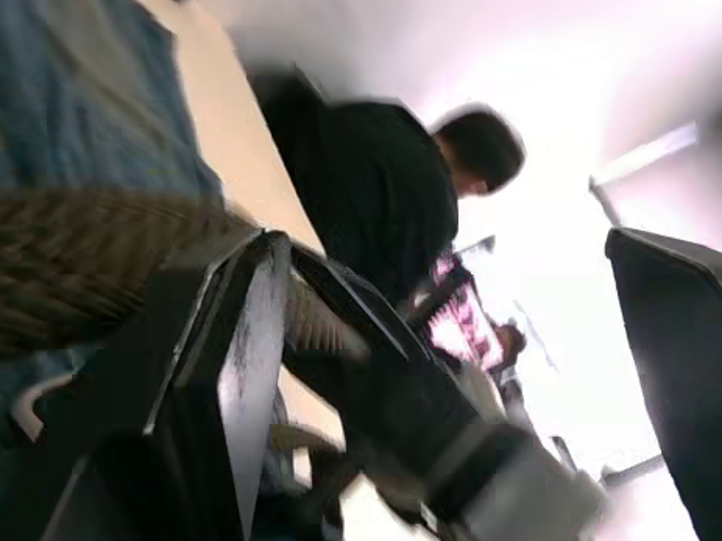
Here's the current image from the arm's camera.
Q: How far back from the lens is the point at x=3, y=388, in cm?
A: From the viewpoint of this photo, the point at x=3, y=388 is 20.6 centimetres away.
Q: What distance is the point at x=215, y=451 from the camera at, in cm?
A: The distance between the lens and the point at x=215, y=451 is 6.8 centimetres.
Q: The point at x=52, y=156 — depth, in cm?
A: The point at x=52, y=156 is at a depth of 30.1 centimetres.
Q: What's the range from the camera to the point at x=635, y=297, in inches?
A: Along the camera's viewing axis, the point at x=635, y=297 is 3.8 inches out.
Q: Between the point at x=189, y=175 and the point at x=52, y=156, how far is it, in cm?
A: The point at x=52, y=156 and the point at x=189, y=175 sit about 19.3 centimetres from each other.
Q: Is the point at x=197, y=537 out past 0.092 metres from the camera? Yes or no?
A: No.
